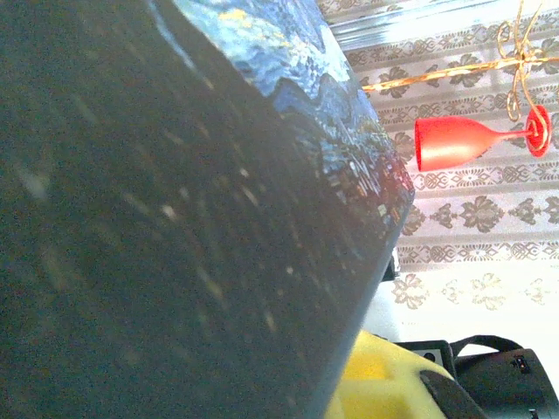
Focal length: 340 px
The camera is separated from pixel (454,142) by 50.2 cm.
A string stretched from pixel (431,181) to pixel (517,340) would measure 31.6 cm.
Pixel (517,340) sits 58.7 cm from the camera.
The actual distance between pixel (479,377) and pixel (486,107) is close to 58.7 cm.
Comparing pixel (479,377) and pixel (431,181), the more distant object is pixel (431,181).
